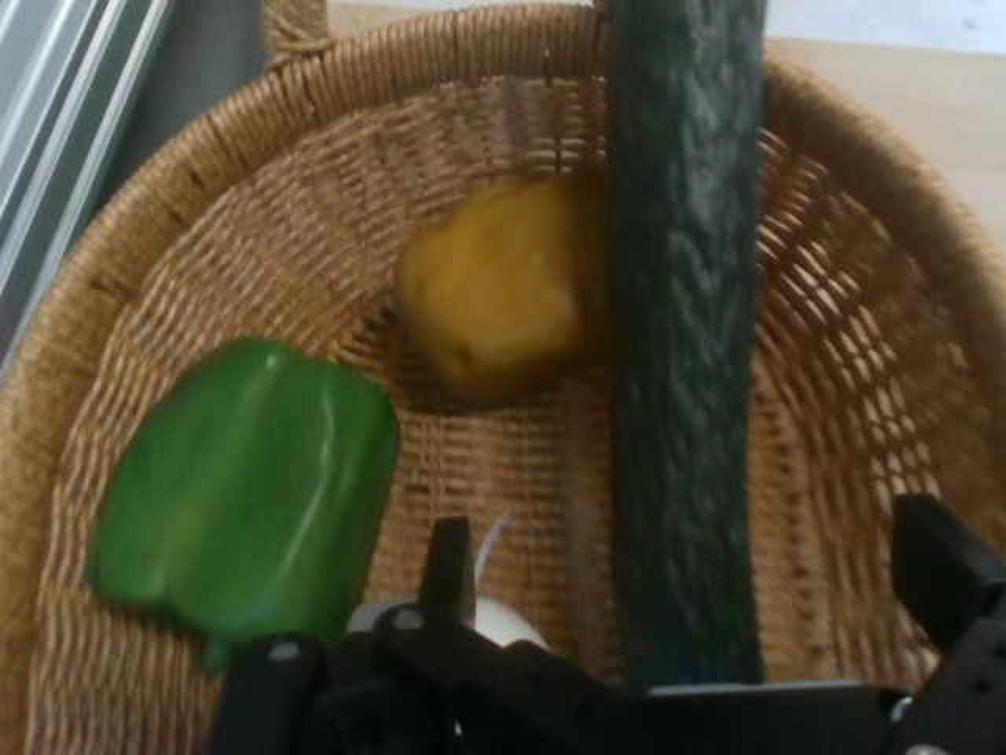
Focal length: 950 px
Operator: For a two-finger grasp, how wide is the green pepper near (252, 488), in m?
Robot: Approximately 0.070m
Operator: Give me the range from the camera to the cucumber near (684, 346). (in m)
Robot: Approximately 0.210m
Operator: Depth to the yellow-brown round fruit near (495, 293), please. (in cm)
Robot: Approximately 26.1cm
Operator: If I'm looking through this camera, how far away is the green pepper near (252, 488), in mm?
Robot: Approximately 241mm
